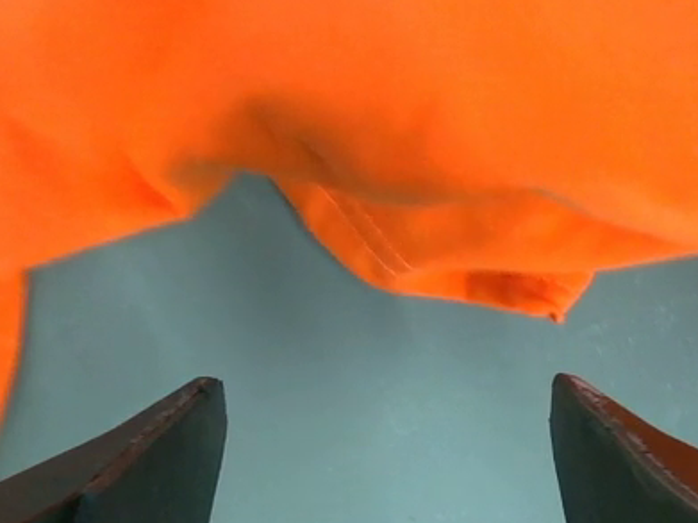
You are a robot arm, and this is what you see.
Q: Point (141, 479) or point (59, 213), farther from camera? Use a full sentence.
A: Seen from the camera, of point (141, 479) and point (59, 213) the further one is point (59, 213).
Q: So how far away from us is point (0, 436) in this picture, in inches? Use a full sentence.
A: The camera sees point (0, 436) at a depth of 7.6 inches.
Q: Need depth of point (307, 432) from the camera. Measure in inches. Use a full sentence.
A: Point (307, 432) is at a depth of 7.9 inches.
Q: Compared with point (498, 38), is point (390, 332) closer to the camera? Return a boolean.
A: False
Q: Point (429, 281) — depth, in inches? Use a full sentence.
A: In camera coordinates, point (429, 281) has a depth of 7.5 inches.
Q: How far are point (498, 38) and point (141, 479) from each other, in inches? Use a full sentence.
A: Measured in 3D, the distance from point (498, 38) to point (141, 479) is 3.9 inches.
